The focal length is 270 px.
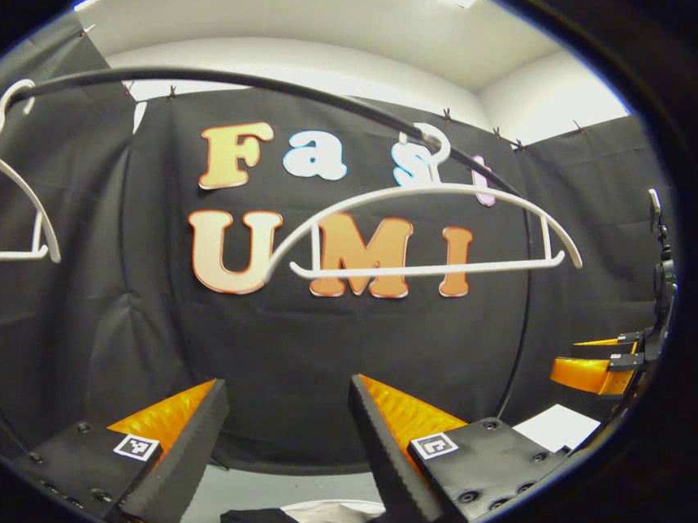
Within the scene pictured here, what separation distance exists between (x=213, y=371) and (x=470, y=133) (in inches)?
63.41

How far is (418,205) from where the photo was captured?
91.6 centimetres

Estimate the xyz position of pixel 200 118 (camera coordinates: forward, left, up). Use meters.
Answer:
(0.760, 0.544, 0.659)

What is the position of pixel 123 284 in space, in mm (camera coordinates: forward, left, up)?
(613, 727, -87)

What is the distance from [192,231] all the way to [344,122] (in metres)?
0.742

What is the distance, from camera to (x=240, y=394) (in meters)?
0.812

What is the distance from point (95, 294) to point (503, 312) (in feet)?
4.604

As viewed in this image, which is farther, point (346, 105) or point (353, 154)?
point (353, 154)

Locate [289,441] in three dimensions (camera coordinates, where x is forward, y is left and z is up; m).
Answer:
(0.860, 0.199, -0.893)

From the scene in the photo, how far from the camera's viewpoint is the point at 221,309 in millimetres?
771

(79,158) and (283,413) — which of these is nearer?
(79,158)

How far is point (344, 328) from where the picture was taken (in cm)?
86.7

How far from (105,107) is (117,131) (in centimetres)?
13.6

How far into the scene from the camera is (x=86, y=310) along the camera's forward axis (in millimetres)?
448

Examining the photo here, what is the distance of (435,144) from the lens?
240mm

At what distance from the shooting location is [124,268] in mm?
622

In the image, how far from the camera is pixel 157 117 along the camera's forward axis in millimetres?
701

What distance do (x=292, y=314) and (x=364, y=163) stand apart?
2.147 feet

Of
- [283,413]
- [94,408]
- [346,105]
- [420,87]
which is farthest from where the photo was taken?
[420,87]

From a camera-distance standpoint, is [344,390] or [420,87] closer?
[344,390]

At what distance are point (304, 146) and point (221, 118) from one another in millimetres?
369

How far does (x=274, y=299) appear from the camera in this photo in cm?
80.3

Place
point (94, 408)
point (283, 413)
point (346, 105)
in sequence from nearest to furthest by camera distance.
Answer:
point (346, 105) < point (94, 408) < point (283, 413)
